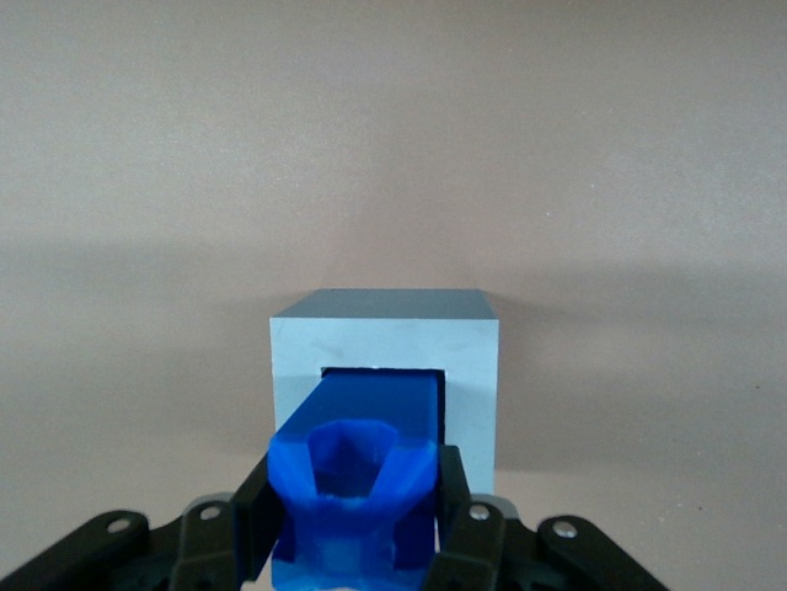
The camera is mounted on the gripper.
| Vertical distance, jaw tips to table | 11 cm. |
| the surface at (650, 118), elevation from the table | 0 cm. |
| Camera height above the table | 26 cm. |
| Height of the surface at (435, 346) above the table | 8 cm. |
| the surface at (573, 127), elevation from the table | 0 cm. |
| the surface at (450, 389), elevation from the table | 8 cm. |
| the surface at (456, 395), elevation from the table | 8 cm. |
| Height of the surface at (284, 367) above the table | 8 cm. |
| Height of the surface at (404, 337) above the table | 8 cm. |
